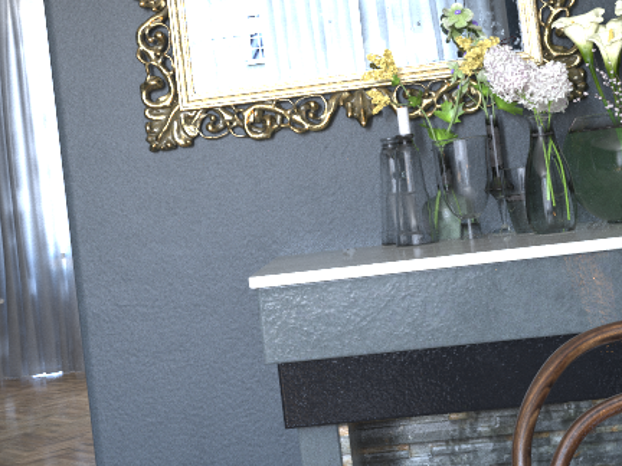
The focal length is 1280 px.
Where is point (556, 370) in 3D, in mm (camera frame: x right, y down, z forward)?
(308, 172, 1648)

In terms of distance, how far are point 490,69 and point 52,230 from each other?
666 cm

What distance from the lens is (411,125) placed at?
3.05 m

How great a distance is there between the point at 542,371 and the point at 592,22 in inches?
54.3

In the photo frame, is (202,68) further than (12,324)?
No

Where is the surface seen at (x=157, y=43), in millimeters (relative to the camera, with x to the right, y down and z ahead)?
(-370, -456, 3042)

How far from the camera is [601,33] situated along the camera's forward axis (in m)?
2.82

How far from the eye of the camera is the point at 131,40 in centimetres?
308

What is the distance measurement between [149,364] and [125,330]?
4.0 inches

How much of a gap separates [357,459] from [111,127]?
100 cm

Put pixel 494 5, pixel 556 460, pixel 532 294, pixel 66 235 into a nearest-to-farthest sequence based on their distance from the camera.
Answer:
1. pixel 556 460
2. pixel 532 294
3. pixel 494 5
4. pixel 66 235

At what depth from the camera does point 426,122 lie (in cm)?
304

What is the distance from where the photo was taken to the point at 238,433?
3.11 m

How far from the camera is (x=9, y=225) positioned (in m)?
8.95

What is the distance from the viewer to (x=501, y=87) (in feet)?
8.66

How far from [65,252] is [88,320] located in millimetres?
5884

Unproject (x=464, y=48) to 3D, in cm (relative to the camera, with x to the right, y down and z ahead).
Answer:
(35, -43, 296)

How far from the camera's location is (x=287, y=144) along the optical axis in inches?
121

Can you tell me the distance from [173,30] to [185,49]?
0.17 feet

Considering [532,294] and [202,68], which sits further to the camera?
[202,68]

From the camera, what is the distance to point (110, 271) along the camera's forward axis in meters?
3.11

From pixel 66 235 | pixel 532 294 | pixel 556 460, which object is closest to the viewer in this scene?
pixel 556 460

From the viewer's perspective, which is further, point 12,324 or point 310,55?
point 12,324
